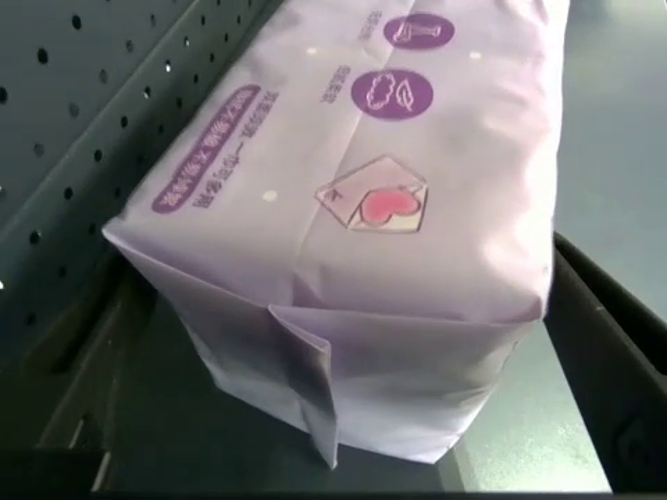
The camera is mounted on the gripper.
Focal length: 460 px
[request] Which is closer: point 203,157, point 249,445?
a: point 203,157 b: point 249,445
[reply] a
[request] Does the pack near 381,238 lie beyond 6.4 cm of the camera?
a: No b: Yes
[reply] b
[request] Is point 652,293 in front of point 134,461, as seen from the camera?
a: Yes b: No
[reply] b
[request] Distance of point 22,186 from the lens?
a: 3.7 cm b: 16.7 cm c: 7.8 cm
[reply] b
[request] What is the depth value of point 564,157?
a: 16.7 cm b: 34.3 cm c: 23.9 cm d: 11.6 cm
[reply] c
[request] what is distance of point 36,445 to the camera
a: 6.4 cm b: 10.8 cm
[reply] a
